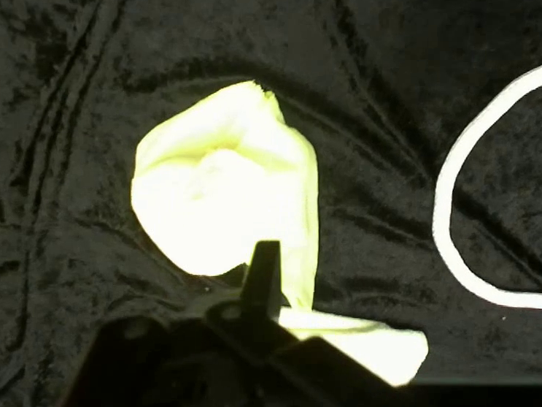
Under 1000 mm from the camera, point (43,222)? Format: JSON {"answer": true}
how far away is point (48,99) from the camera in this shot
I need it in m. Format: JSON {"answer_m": 0.451}
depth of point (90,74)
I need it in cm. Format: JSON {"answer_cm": 44.1}
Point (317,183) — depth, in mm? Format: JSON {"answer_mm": 453}
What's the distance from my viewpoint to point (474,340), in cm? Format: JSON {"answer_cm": 50.4}
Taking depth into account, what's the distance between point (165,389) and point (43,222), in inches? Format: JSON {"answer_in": 16.7}
